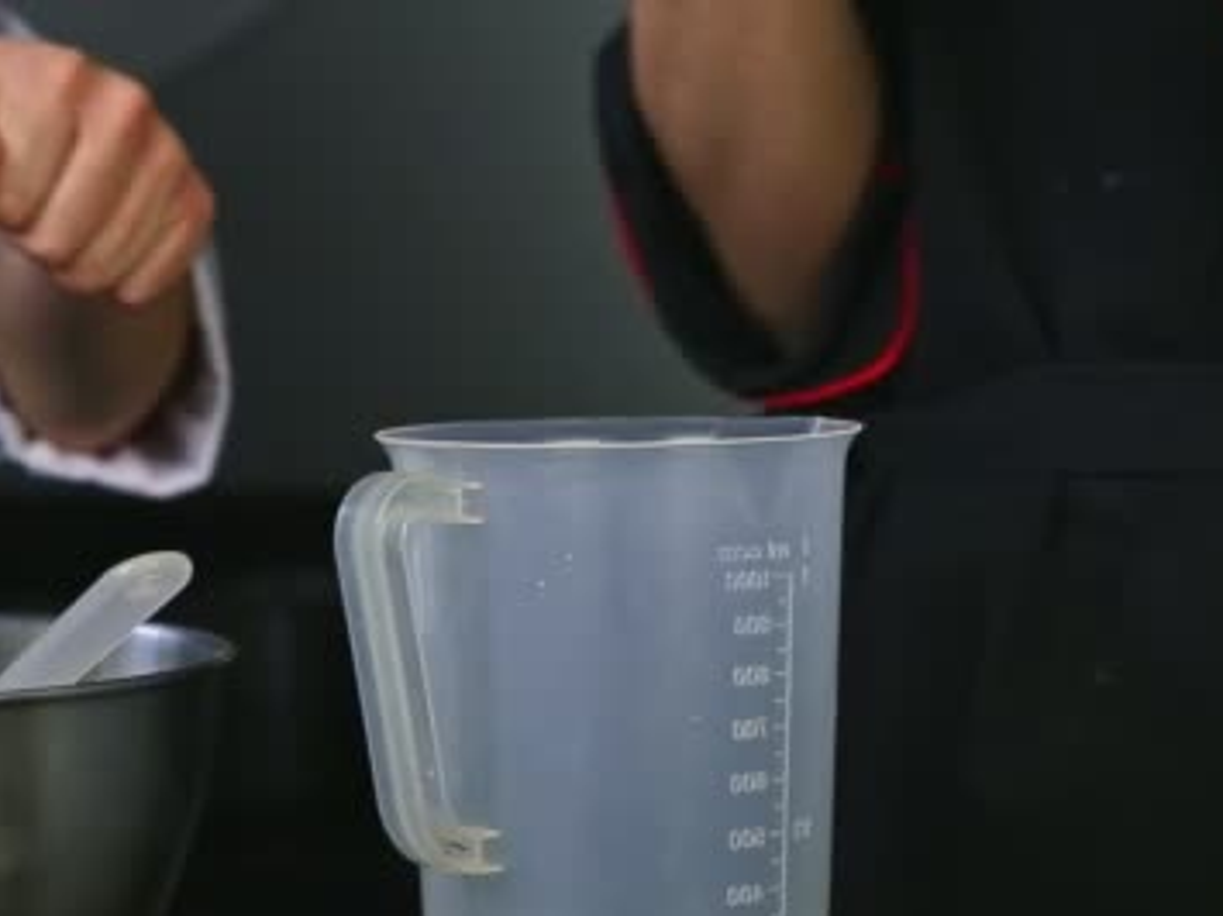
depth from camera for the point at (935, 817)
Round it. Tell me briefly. Looks like 1.40 m.
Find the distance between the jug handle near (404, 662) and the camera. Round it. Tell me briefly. Maybe 0.99 m.
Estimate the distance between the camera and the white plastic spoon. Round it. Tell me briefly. 1.10 m or so.
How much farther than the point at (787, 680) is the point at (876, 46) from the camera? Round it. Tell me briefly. by 0.41 m
